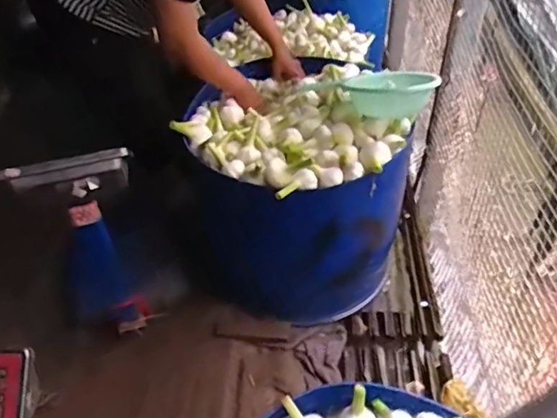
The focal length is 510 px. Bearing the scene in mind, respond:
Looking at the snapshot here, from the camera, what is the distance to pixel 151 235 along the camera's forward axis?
177.6 cm

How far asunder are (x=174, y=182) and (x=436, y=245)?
873mm

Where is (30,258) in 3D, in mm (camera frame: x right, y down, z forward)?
(-920, 183, 1949)

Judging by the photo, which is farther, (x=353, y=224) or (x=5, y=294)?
(x=5, y=294)

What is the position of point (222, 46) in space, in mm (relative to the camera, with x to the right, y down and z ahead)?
(-202, -587, 1873)

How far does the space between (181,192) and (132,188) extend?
0.156 metres

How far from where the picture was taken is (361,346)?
4.901 ft

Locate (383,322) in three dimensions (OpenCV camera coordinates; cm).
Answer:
(31.3, 33.7, 151.4)

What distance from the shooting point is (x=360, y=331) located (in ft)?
4.947

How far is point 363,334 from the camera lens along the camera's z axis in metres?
1.505

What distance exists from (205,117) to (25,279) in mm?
1084

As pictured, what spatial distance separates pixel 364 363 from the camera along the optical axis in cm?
142.5

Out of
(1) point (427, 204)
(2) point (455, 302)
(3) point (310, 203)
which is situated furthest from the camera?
(1) point (427, 204)

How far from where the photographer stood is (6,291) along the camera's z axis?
6.392 feet

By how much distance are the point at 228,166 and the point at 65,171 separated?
34.0 cm

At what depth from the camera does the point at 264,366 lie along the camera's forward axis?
143.2 cm

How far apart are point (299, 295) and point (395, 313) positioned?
0.325 m

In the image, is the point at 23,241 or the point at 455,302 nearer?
the point at 455,302

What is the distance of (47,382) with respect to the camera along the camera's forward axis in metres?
1.397

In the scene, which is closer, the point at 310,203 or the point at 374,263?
the point at 310,203

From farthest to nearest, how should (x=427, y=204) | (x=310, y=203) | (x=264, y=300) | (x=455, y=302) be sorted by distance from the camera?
1. (x=427, y=204)
2. (x=455, y=302)
3. (x=264, y=300)
4. (x=310, y=203)

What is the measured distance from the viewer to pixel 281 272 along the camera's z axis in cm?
130.2

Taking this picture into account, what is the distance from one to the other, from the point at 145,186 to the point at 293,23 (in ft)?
2.840
